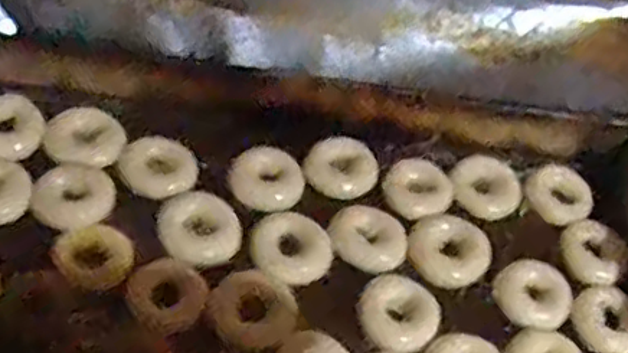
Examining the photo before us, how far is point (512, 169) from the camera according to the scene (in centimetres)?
105.3

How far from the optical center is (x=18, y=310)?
834 mm

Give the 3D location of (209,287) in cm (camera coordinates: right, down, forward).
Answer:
(-11.0, 11.7, 86.3)

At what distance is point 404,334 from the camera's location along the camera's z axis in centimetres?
87.9

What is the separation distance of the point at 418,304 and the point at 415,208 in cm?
16.7

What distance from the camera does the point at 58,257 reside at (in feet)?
2.838

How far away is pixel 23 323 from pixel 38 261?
0.071 m

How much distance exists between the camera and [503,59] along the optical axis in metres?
1.061

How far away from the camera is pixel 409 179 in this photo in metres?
1.041

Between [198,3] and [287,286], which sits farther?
[198,3]

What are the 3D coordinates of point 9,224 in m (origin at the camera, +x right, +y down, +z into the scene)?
(-0.326, 0.051, 0.872)

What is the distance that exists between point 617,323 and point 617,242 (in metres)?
0.112

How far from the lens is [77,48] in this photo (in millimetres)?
1025

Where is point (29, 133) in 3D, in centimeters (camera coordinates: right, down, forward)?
(-33.0, -5.0, 94.5)

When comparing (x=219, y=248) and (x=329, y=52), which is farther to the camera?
(x=329, y=52)

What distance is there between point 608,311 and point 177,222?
50.5 centimetres

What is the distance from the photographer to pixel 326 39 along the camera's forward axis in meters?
1.036

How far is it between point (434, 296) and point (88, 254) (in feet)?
1.252

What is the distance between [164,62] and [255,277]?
32.4 cm

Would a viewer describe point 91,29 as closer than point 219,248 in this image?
No

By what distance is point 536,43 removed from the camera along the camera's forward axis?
3.442ft
